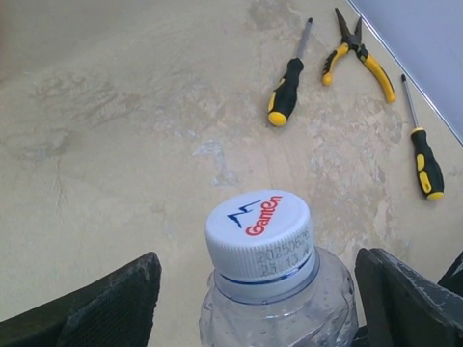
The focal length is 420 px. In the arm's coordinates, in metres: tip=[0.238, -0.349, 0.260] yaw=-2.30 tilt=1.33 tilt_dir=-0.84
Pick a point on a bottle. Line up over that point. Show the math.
Bottle: at (277, 320)
Where the gripper would land: (265, 256)
Gap right in the image ≈ 0.001 m
Gap up in the image ≈ -0.023 m
Image right, in the arm's axes = (cos(yaw), sin(yaw)) = (cos(-2.30), sin(-2.30)) = (-0.666, -0.746)
Image up, in the arm's axes = (-sin(yaw), cos(yaw)) = (0.746, -0.666)
Move = gap right × image right + gap up × image up = 0.001 × (-0.666, -0.746) + (-0.023) × (0.746, -0.666) = (-0.018, 0.015) m
New position = tip + move = (0.238, -0.349) + (-0.018, 0.015) = (0.220, -0.334) m
Length of the move = √((-0.018)² + 0.015²) = 0.023 m
Lined up before moving (within 0.02 m)? 0.023 ≥ 0.02, so no
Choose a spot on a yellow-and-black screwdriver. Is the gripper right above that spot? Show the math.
Yellow-and-black screwdriver: at (427, 168)
Where the gripper would land: (265, 256)
Gap right in the image ≈ 0.302 m
Gap up in the image ≈ 0.219 m
Image right, in the arm's axes = (cos(yaw), sin(yaw)) = (cos(-2.30), sin(-2.30)) = (-0.666, -0.746)
Image up, in the arm's axes = (-sin(yaw), cos(yaw)) = (0.746, -0.666)
Move = gap right × image right + gap up × image up = 0.302 × (-0.666, -0.746) + 0.219 × (0.746, -0.666) = (-0.038, -0.371) m
New position = tip + move = (0.238, -0.349) + (-0.038, -0.371) = (0.200, -0.720) m
Length of the move = √((-0.038)² + (-0.371)²) = 0.373 m
Lined up (within 0.02 m)? 0.373 ≥ 0.02, so no
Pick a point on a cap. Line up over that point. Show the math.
Cap: at (257, 226)
Where the gripper would land: (265, 256)
Gap right in the image ≈ -0.013 m
Gap up in the image ≈ 0.001 m
Image right, in the arm's axes = (cos(yaw), sin(yaw)) = (cos(-2.30), sin(-2.30)) = (-0.666, -0.746)
Image up, in the arm's axes = (-sin(yaw), cos(yaw)) = (0.746, -0.666)
Move = gap right × image right + gap up × image up = -0.013 × (-0.666, -0.746) + 0.001 × (0.746, -0.666) = (0.009, 0.009) m
New position = tip + move = (0.238, -0.349) + (0.009, 0.009) = (0.247, -0.340) m
Length of the move = √(0.009² + 0.009²) = 0.013 m
Lined up before moving (within 0.02 m)? 0.013 < 0.02, so yes
